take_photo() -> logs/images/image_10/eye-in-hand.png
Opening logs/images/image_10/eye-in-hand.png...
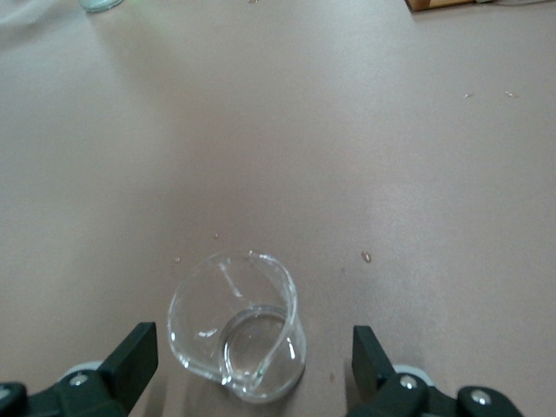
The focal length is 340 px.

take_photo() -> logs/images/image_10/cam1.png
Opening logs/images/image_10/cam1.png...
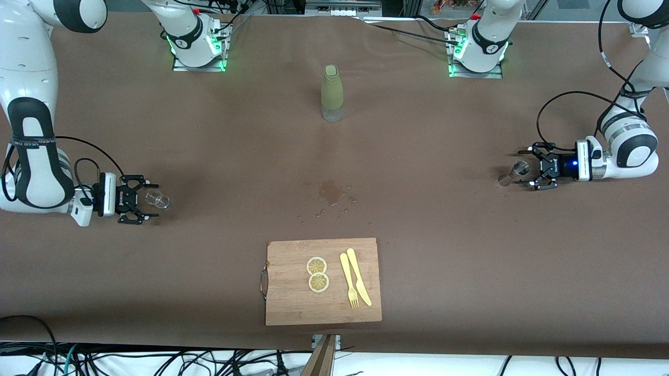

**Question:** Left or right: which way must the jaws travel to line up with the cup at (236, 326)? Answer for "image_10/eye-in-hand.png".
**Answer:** left

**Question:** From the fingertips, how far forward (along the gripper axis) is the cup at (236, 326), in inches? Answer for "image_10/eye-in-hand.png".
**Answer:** 0.5 inches

